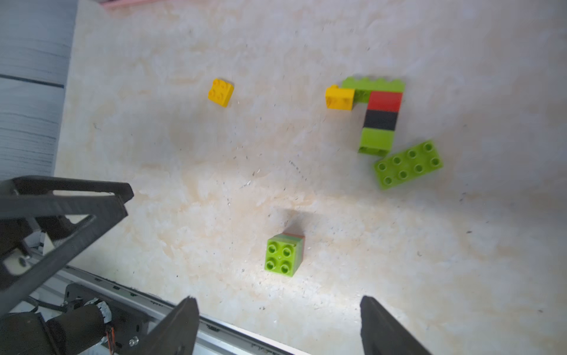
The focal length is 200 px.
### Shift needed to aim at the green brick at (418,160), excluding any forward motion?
15.0 cm right and 1.6 cm up.

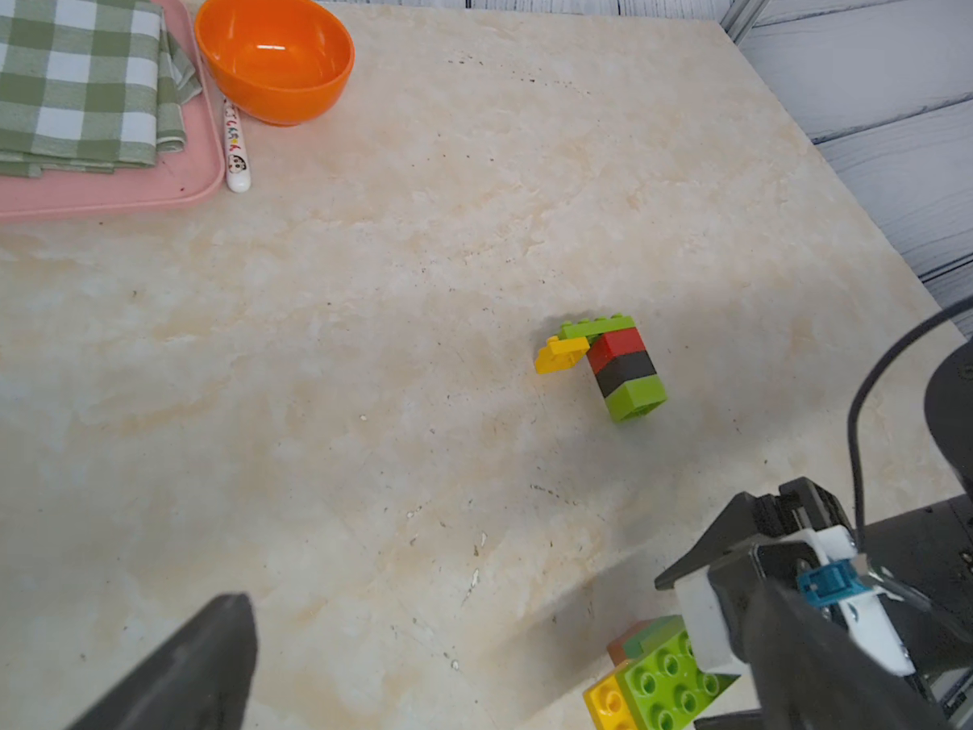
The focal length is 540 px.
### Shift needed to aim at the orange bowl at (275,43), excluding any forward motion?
17.1 cm left and 6.6 cm up.

